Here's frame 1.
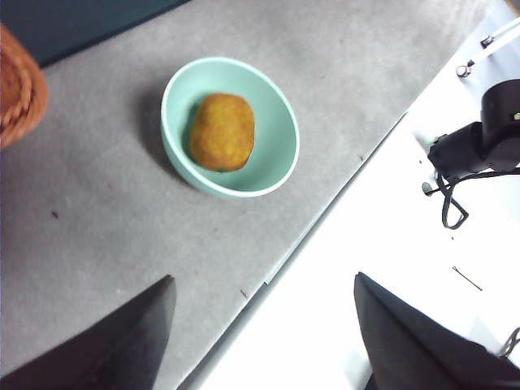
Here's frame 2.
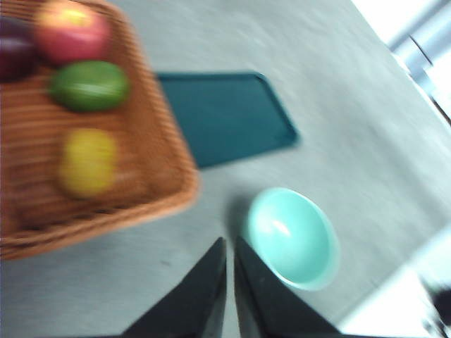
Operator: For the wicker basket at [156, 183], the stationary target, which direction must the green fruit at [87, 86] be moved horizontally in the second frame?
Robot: right
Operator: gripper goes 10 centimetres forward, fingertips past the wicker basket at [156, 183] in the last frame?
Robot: no
